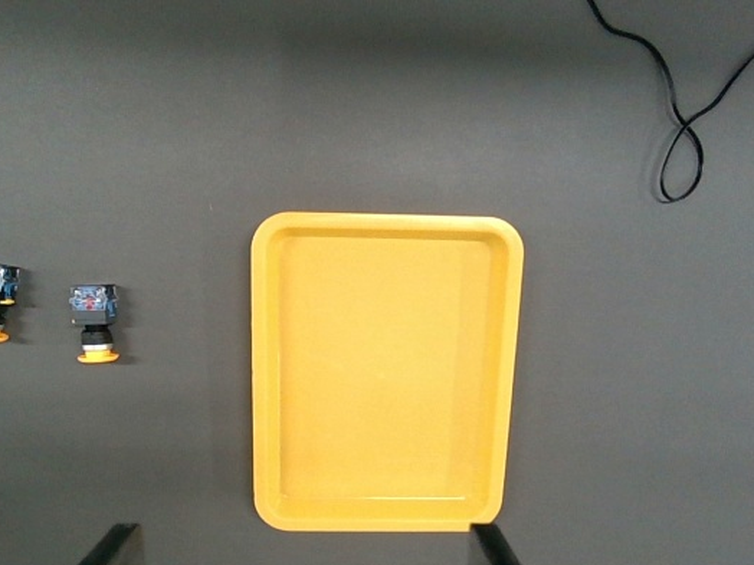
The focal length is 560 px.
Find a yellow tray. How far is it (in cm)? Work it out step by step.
Position in the image: (386, 374)
Edges: (384, 530), (387, 214)
Span in pixels = sqrt((387 - 384)**2 + (530 - 214)**2) = 316 px
Real span ~ 33.6 cm
Depth = focal length * real span / span in pixels = 560 * 33.6 / 316 = 59.5 cm
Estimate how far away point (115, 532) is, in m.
0.14
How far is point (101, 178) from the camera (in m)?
0.55
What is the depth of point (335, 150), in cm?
54.9
